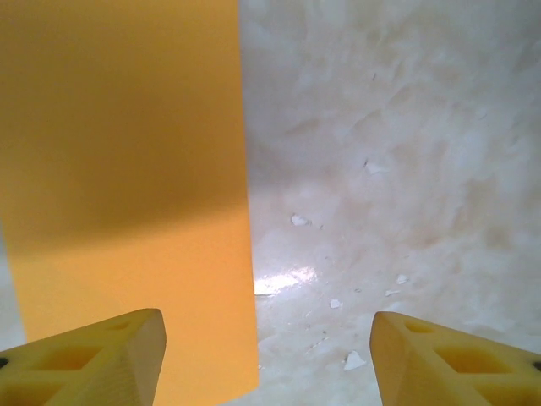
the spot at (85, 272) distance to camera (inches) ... 5.4
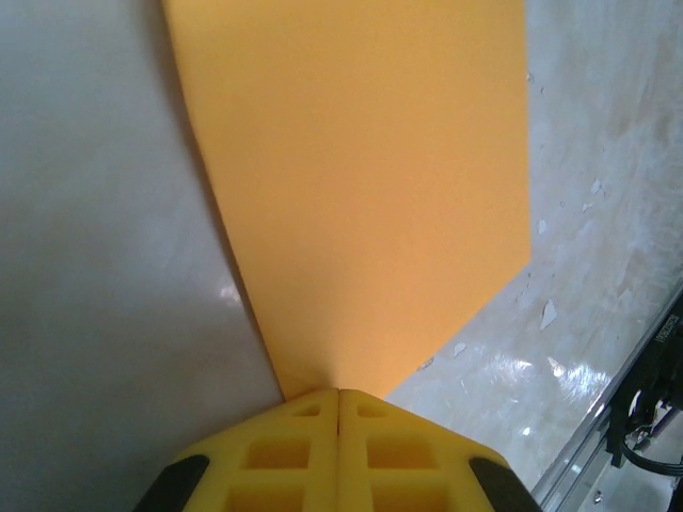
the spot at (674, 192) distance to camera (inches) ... 10.3
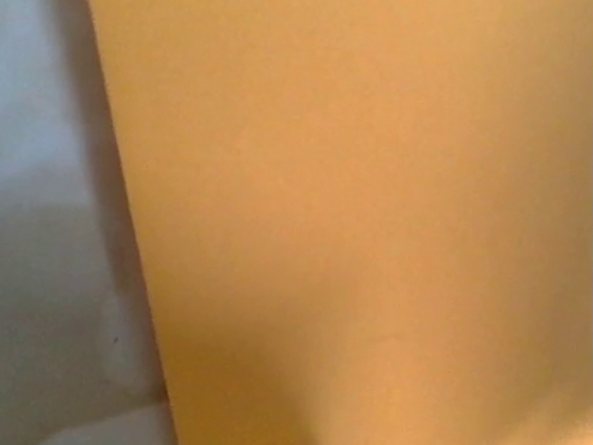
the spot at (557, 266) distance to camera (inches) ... 5.0
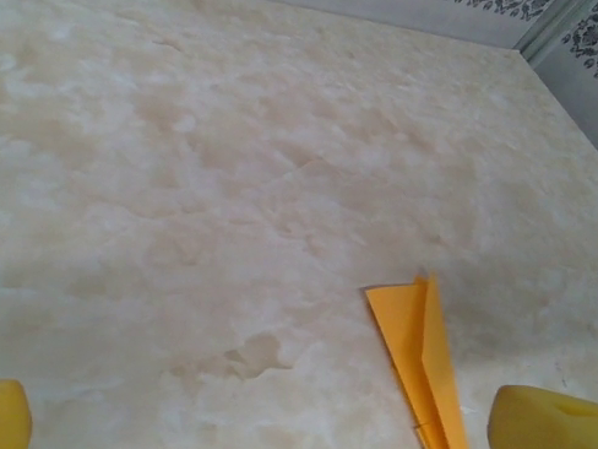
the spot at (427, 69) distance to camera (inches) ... 25.3
